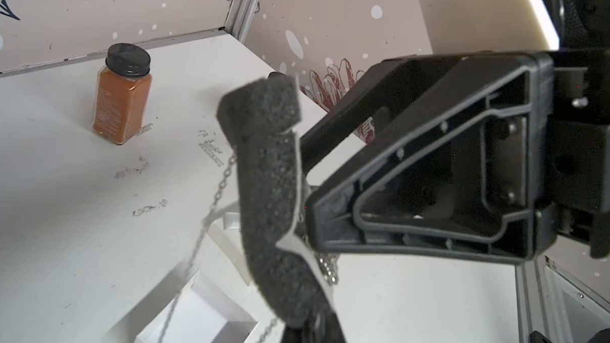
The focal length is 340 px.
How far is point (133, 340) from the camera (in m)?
0.281
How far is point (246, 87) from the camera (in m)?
0.077
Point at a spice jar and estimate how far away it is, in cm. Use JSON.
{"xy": [123, 77], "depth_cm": 36.5}
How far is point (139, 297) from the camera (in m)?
0.306
